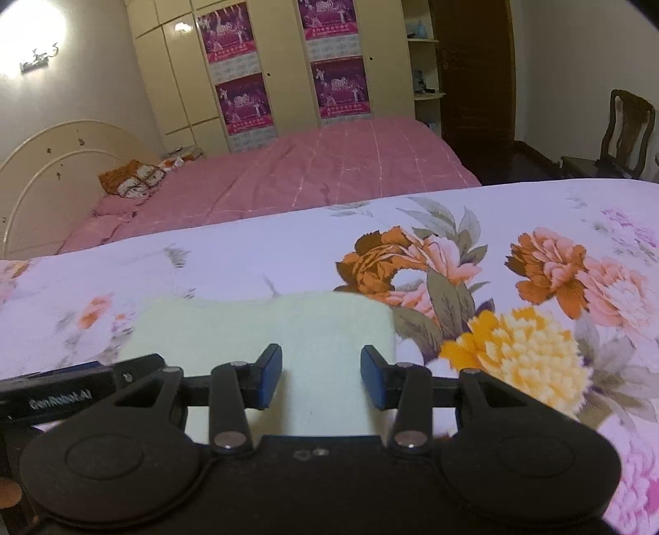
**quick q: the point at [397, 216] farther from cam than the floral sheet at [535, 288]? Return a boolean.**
True

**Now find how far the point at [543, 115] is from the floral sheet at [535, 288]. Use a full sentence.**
The Euclidean distance from the floral sheet at [535, 288] to the point at [543, 115] measures 306.0 centimeters.

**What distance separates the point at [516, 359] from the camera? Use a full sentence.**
The estimated depth of the point at [516, 359] from the camera is 18.2 centimeters.

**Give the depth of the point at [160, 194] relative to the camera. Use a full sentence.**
The distance from the camera to the point at [160, 194] is 154.9 centimeters.

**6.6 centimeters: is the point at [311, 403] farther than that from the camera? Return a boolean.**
True

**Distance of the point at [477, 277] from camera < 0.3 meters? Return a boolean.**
True

